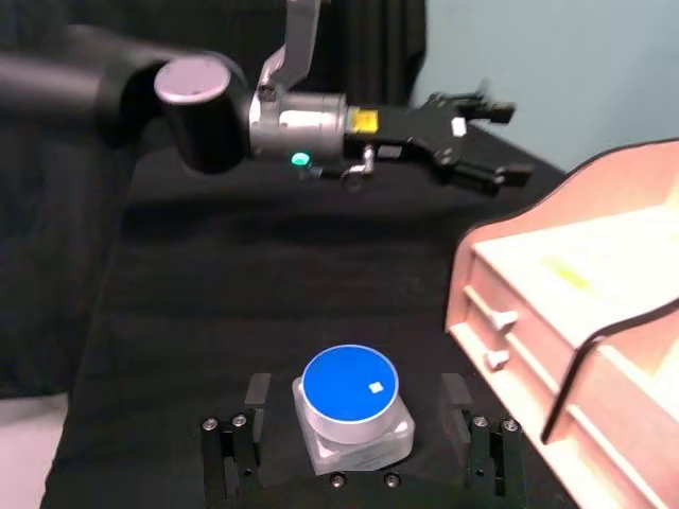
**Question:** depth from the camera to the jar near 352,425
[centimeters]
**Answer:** 21.5 cm.

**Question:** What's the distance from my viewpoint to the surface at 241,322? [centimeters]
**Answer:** 35.5 cm.

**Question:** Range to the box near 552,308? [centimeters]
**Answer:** 23.7 cm.

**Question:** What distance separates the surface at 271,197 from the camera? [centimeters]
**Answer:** 55.1 cm.

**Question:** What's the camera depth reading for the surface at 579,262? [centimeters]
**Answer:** 27.0 cm.

